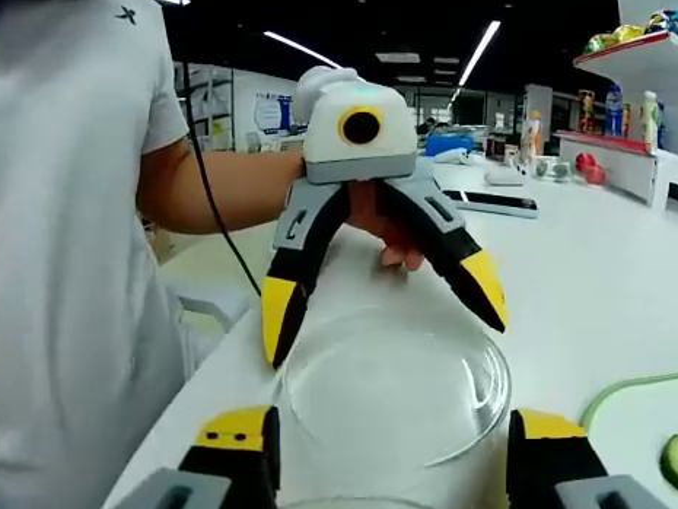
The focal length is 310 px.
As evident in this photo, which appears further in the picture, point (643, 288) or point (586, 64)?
point (586, 64)

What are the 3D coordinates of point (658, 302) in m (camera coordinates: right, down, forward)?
(0.267, 0.039, 0.154)

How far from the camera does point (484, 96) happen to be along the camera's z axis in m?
5.012

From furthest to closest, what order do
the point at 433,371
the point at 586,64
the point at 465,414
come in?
the point at 586,64
the point at 433,371
the point at 465,414

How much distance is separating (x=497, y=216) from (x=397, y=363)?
0.317 m

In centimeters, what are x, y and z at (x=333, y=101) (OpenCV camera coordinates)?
(-0.6, -8.9, 16.6)

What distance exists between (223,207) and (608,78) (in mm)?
1504

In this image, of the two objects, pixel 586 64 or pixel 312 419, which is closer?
pixel 312 419

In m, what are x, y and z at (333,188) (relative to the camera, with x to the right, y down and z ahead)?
(-0.004, -0.040, 0.189)

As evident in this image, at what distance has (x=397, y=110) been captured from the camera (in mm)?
165

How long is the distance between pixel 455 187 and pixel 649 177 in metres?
0.564

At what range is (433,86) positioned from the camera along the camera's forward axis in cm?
526.4

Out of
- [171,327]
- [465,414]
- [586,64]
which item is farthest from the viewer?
[586,64]

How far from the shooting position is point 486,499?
0.251 ft

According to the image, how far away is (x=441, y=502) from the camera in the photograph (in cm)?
8.0

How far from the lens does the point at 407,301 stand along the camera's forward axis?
0.210m

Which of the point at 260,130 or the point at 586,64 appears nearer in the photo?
the point at 586,64

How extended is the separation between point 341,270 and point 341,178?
0.097 m

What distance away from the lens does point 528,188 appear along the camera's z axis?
56.7 cm

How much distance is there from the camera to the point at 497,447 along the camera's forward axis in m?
0.097

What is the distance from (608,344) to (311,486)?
186mm

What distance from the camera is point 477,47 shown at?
3896mm

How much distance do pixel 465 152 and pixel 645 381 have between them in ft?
3.043
